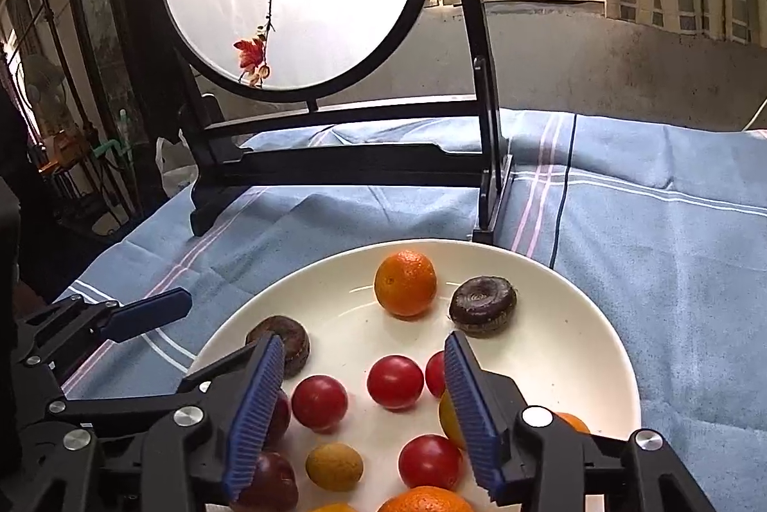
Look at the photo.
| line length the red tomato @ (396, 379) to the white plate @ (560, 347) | 10 centimeters |
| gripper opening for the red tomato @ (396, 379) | 3 centimeters |
